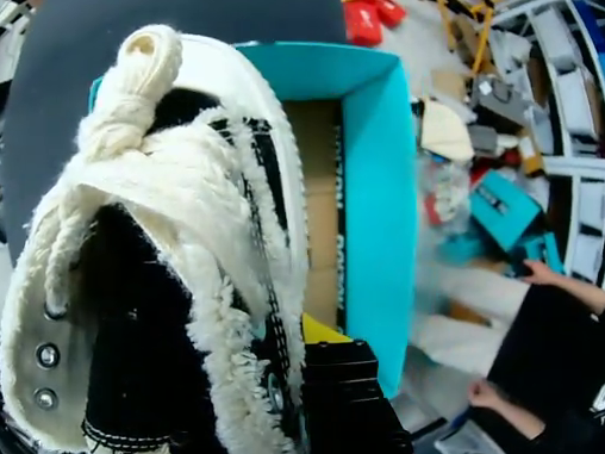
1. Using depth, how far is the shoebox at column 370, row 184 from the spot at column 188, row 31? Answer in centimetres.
about 34.8 cm
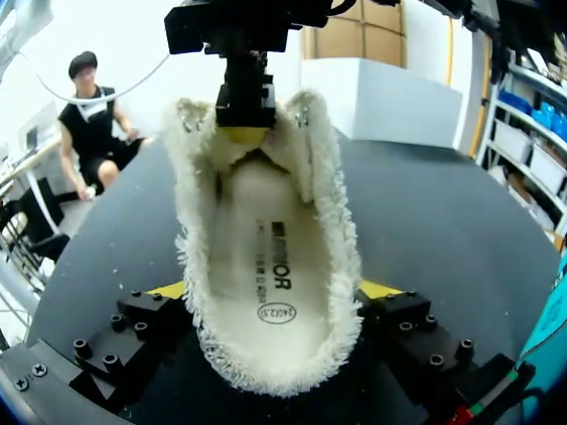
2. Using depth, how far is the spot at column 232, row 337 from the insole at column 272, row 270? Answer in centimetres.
about 4.2 cm
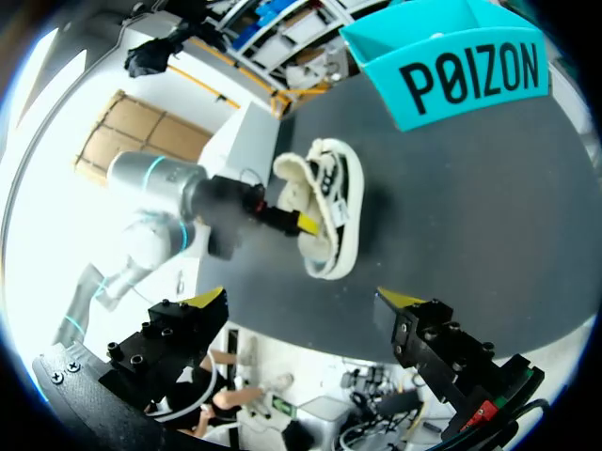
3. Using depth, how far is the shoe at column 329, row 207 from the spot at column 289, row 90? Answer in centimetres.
about 226.7 cm
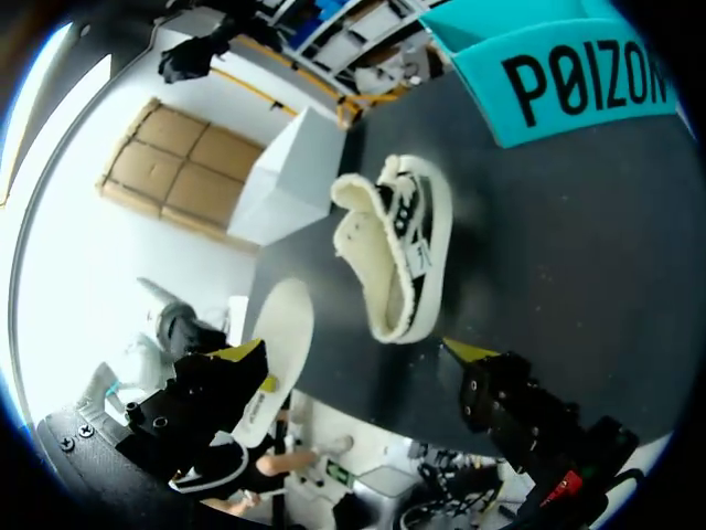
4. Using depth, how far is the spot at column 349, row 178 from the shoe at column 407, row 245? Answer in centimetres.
about 9.1 cm
